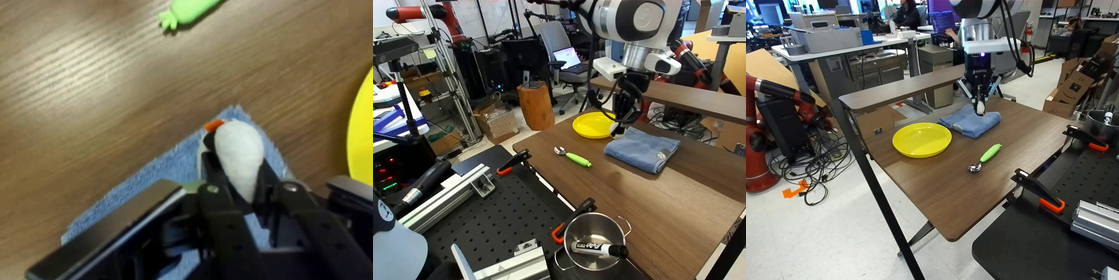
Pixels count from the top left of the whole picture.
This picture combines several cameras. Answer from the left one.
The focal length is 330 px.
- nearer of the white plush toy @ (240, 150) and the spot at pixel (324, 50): white plush toy @ (240, 150)
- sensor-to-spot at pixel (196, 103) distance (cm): 25.5
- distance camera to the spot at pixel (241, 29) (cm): 25.1
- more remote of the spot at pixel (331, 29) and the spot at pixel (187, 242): spot at pixel (331, 29)
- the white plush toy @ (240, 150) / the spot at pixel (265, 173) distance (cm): 1.4
